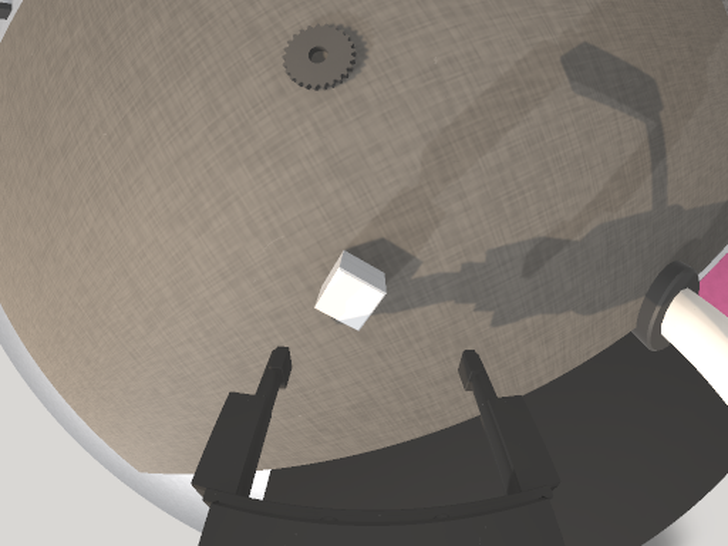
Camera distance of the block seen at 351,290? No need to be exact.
~145 mm
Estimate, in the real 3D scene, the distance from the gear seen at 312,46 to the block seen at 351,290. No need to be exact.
~127 mm
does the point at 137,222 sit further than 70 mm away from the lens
yep
